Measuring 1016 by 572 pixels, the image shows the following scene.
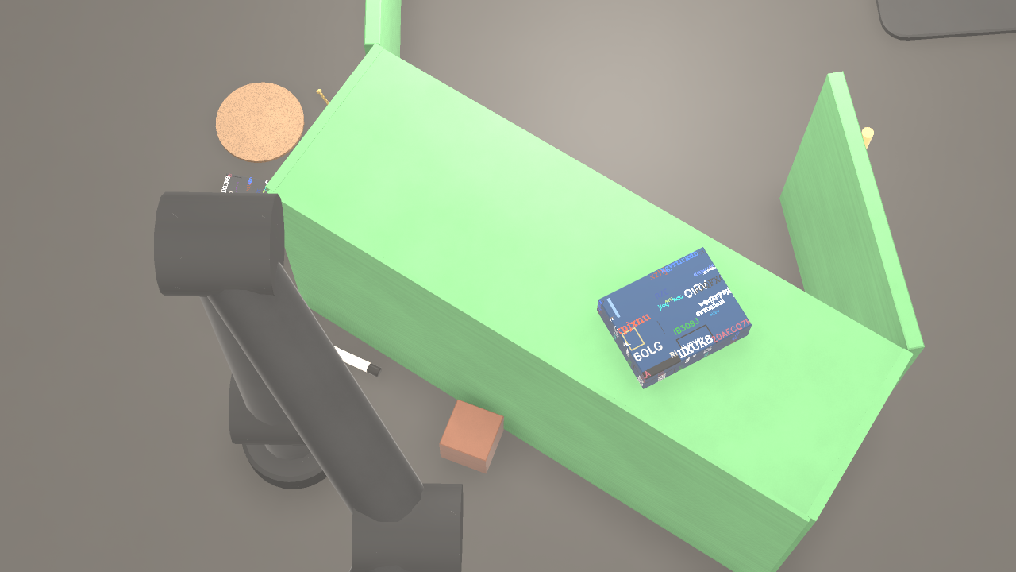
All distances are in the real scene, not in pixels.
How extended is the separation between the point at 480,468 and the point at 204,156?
0.439 m

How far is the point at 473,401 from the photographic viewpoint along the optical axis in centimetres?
154.7

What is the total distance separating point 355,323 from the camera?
1557 mm

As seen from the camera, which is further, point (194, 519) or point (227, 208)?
point (194, 519)

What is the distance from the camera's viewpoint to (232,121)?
168.1 cm

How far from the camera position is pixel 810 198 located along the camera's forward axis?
153.7 centimetres

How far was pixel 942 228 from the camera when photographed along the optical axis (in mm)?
1645

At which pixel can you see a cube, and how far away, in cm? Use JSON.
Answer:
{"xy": [471, 436], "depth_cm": 151.5}

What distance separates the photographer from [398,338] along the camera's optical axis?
151.5cm

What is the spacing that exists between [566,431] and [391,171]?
28.2 cm

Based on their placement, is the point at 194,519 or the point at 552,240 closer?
the point at 552,240

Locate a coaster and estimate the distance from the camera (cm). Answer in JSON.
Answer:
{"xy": [259, 122], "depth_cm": 168.0}

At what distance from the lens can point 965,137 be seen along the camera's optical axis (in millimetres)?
1682

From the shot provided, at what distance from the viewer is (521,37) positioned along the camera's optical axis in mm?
1723

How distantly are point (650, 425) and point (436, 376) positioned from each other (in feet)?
1.036

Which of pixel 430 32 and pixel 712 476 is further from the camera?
pixel 430 32

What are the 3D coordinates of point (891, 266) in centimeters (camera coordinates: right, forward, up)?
(31.7, 134.4, 1.6)

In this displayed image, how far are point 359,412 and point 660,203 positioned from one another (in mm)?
577

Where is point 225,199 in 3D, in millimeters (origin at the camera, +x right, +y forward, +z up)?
(-195, 1123, 60)
